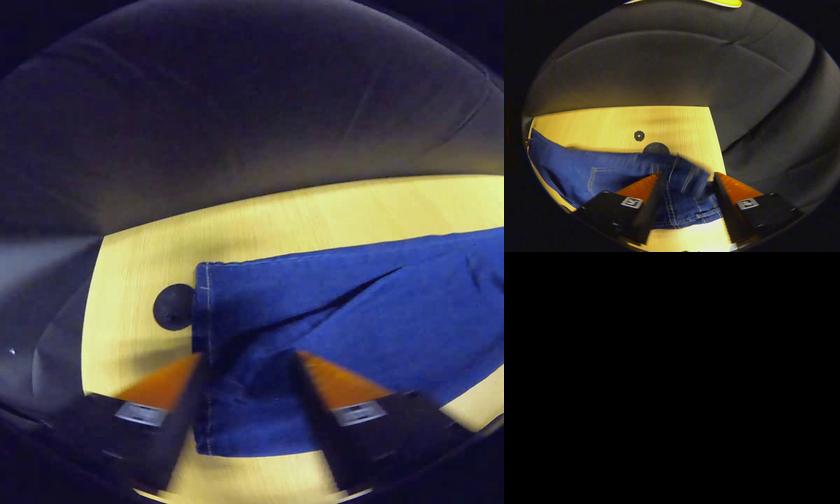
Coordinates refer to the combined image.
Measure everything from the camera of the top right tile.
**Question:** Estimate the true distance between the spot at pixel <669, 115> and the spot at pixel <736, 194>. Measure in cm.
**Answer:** 24.6 cm

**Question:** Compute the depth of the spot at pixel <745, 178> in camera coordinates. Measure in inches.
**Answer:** 16.7 in

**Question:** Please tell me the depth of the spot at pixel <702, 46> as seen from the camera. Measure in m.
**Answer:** 0.131 m

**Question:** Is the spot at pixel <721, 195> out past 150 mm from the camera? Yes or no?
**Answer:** no

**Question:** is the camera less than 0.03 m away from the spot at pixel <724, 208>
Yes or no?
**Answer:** no

